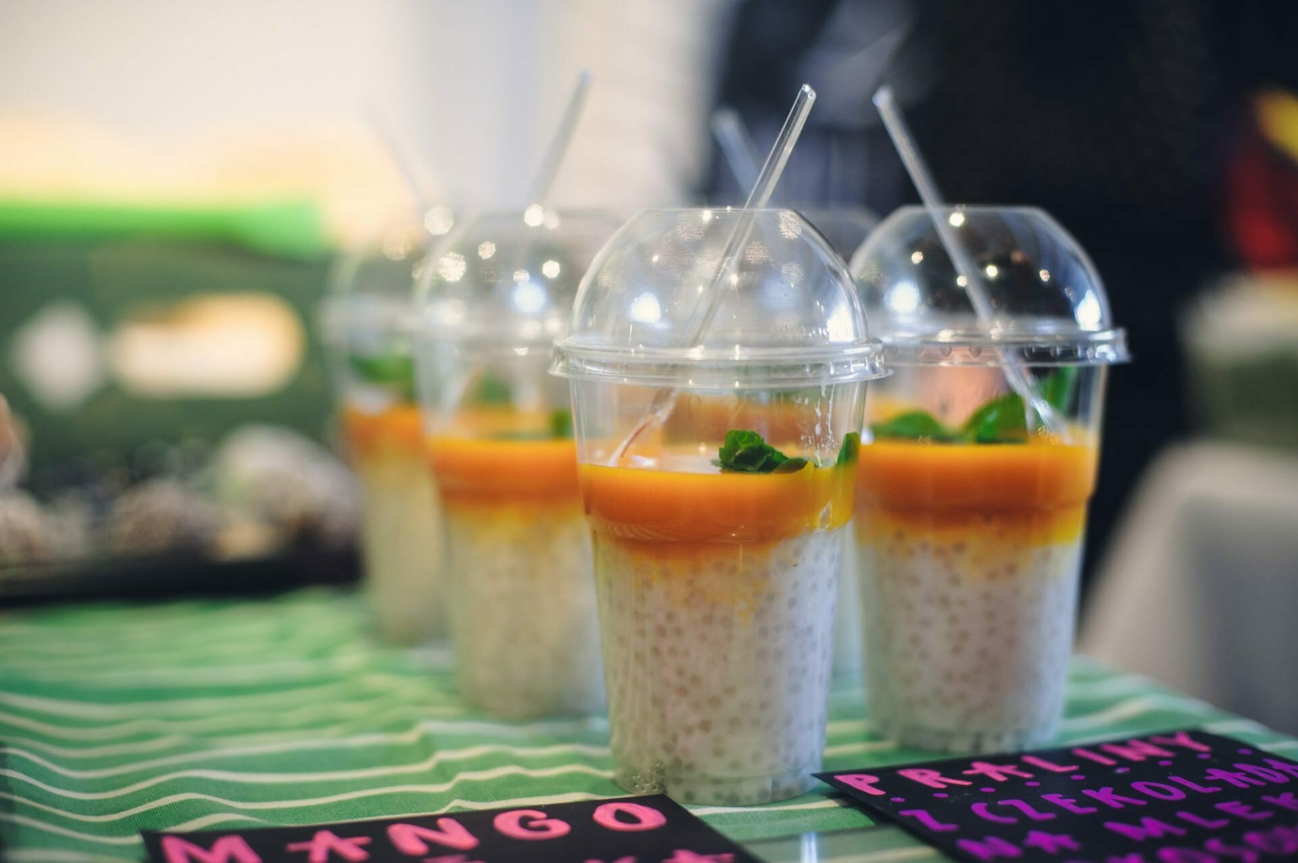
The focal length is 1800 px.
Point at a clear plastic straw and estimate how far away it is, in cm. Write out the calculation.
Location: (730, 259)
Endpoints: (616, 463), (812, 90)
Apparent size = √((812 − 616)² + (463 − 90)²) = 421 px
Real size ≈ 12.9 cm
Depth = focal length × real size ÷ apparent size = 1800 × 12.9 ÷ 421 = 55.2 cm
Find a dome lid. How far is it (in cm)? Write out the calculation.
Location: (746, 324)
Endpoints: (577, 303), (860, 308)
Apparent size = √((860 − 577)² + (308 − 303)²) = 283 px
Real size ≈ 8.7 cm
Depth = focal length × real size ÷ apparent size = 1800 × 8.7 ÷ 283 = 55.3 cm
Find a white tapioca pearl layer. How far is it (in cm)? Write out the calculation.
Location: (716, 663)
Endpoints: (712, 801), (722, 544)
Apparent size = √((722 − 712)² + (801 − 544)²) = 257 px
Real size ≈ 7.9 cm
Depth = focal length × real size ÷ apparent size = 1800 × 7.9 ÷ 257 = 55.3 cm
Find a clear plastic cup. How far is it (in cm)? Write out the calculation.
Location: (705, 515)
Endpoints: (715, 214), (715, 801)
Apparent size = 801 − 214 = 587 px
Real size ≈ 18.0 cm
Depth = focal length × real size ÷ apparent size = 1800 × 18.0 ÷ 587 = 55.2 cm
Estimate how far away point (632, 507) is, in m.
0.548
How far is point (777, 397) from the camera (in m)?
0.542
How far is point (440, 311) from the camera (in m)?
0.678
